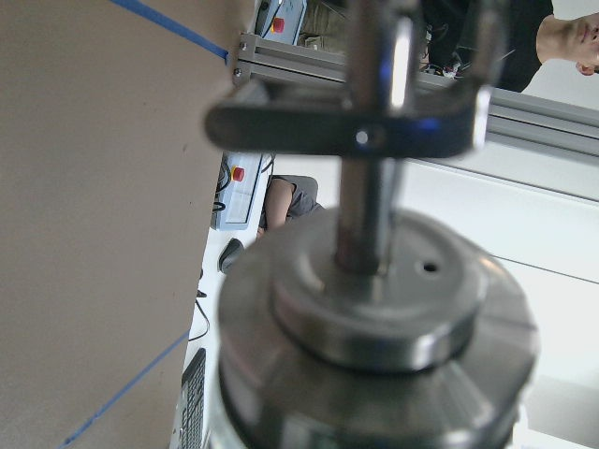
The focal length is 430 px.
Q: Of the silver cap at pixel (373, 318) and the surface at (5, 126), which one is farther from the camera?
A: I'd go with the surface at (5, 126).
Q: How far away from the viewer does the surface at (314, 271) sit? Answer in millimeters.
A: The surface at (314, 271) sits about 110 mm away.
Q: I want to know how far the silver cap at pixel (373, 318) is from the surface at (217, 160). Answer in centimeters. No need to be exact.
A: ~53 cm
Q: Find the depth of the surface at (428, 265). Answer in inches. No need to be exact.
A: Roughly 4 in from the viewpoint.
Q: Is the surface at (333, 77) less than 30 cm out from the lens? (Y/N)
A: N
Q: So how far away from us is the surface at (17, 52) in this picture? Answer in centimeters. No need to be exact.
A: Somewhere near 25 cm.
